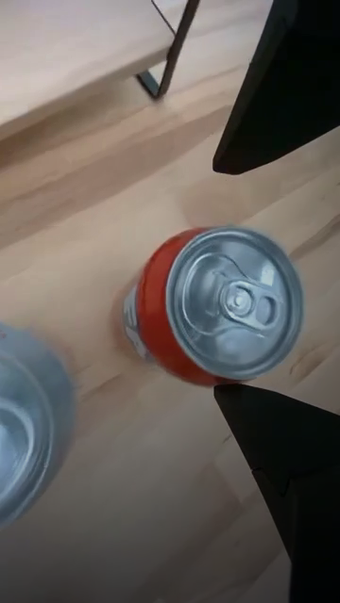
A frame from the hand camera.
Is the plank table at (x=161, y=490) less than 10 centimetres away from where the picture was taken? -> No
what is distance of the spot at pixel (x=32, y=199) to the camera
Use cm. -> 20.3 centimetres
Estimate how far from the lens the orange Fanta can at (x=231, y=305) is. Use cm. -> 10.8 centimetres
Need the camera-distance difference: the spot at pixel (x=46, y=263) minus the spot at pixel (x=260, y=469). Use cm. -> 13.2 centimetres
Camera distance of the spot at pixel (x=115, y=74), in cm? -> 18.9 centimetres
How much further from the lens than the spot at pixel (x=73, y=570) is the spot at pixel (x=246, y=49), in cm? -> 8.3 centimetres
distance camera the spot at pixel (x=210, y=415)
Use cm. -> 22.4 centimetres
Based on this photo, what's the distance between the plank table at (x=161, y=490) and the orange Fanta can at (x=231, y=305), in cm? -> 16.4 centimetres
